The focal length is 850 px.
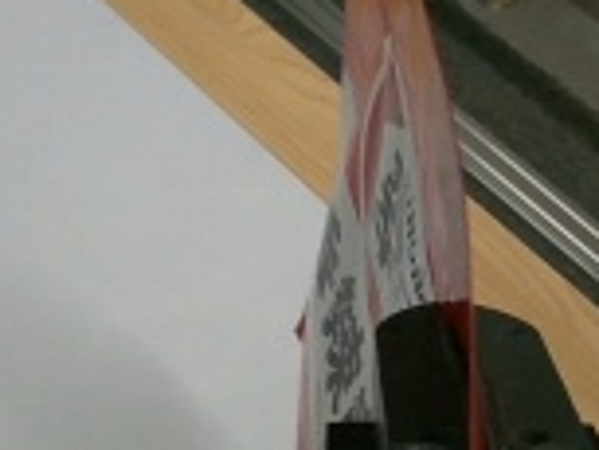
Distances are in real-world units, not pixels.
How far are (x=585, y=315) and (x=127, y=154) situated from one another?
0.881 feet

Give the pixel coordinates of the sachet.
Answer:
[389, 162]

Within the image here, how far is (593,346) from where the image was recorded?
0.461 m

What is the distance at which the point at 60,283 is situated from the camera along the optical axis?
1.366 ft

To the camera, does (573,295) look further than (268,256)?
Yes

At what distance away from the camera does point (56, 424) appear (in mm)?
373

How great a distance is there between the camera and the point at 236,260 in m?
0.437

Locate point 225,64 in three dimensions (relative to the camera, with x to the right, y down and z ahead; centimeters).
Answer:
(-4.4, -9.8, 54.6)

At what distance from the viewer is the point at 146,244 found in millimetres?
436

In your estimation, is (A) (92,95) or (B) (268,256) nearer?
(B) (268,256)

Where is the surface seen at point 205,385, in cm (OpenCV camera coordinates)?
(-4.3, 7.5, 39.3)

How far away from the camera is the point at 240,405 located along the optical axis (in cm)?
39.0

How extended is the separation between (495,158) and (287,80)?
2.799ft

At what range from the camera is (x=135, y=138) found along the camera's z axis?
47.6cm

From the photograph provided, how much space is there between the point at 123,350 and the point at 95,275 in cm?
4.3

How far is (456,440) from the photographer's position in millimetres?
79

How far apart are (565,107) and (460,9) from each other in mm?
271
